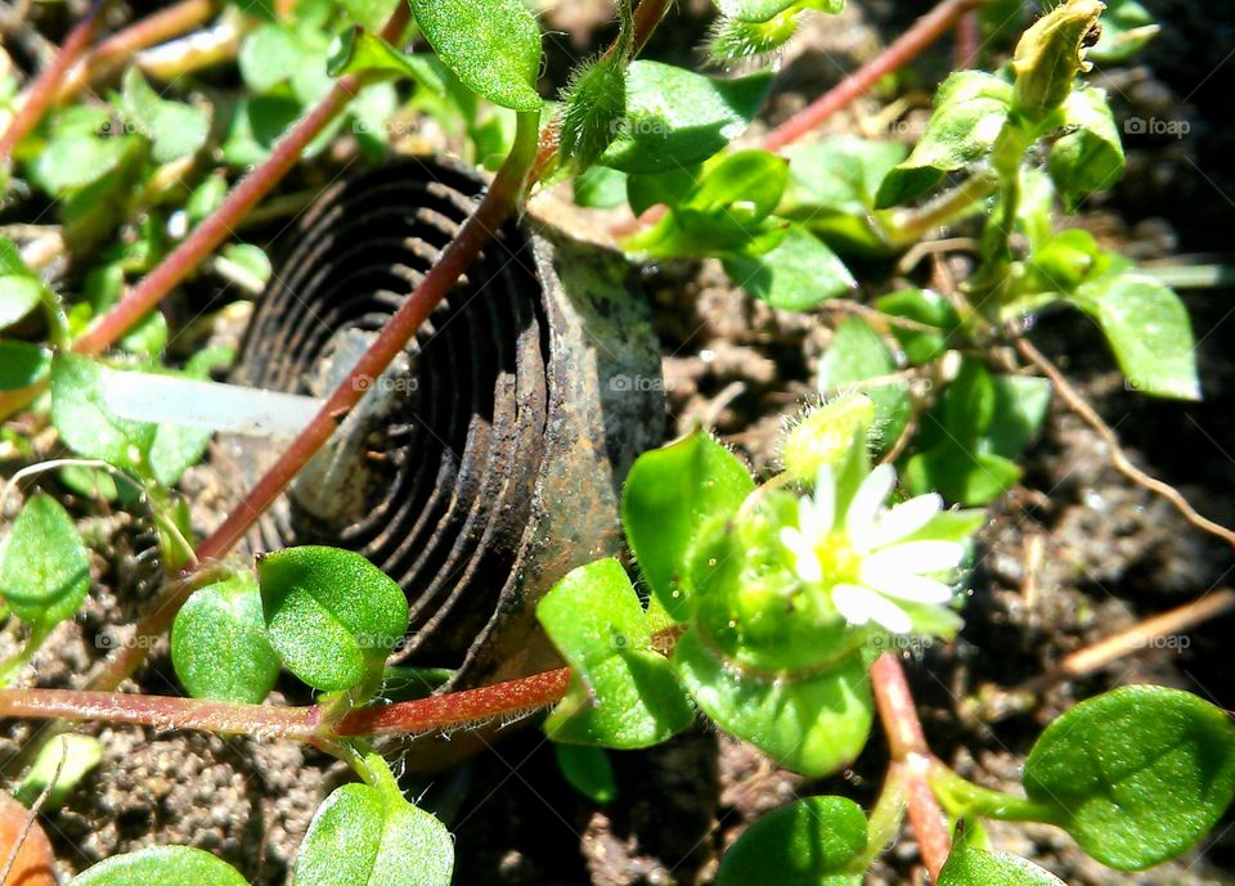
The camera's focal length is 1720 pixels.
Query: Which is farther from the spot the photo was taken from, the small white flower near (x=871, y=551) or the rusted metal coil near (x=456, y=410)?
Result: The rusted metal coil.
Query: Does a 12 millimetres opening suffice to grasp the rusted metal coil near (x=456, y=410) across its width?
Result: No.
